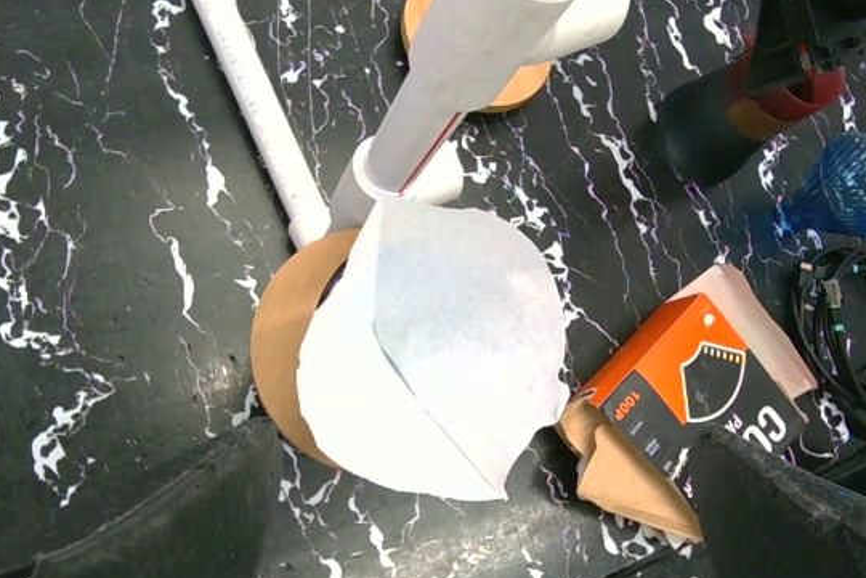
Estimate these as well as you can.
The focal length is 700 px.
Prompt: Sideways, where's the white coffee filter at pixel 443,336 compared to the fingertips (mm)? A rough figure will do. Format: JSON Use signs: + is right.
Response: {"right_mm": -16}

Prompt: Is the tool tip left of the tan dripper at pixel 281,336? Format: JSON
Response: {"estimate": false}

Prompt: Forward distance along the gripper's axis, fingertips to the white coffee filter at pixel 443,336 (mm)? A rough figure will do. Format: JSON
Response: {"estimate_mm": 82}

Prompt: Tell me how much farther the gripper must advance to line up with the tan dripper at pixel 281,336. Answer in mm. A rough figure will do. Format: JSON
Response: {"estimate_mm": 126}

